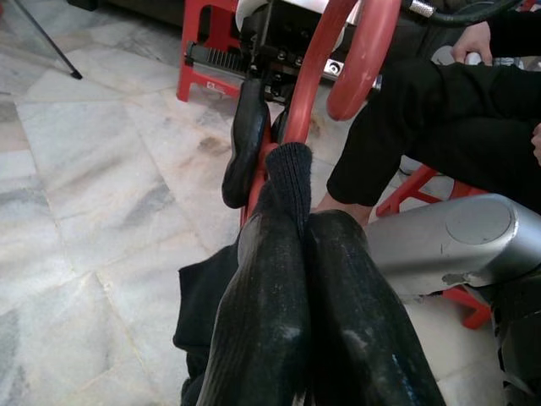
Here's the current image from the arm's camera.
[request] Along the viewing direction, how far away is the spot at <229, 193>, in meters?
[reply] Around 0.161 meters.
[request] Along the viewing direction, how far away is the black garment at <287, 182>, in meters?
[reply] Around 0.080 meters.
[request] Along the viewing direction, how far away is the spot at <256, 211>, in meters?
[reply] Around 0.083 meters.
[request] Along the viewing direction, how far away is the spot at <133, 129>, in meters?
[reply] Around 1.179 meters.
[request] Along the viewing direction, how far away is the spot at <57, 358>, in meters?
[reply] Around 0.742 meters.
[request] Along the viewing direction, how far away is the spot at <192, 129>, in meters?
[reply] Around 1.240 meters.
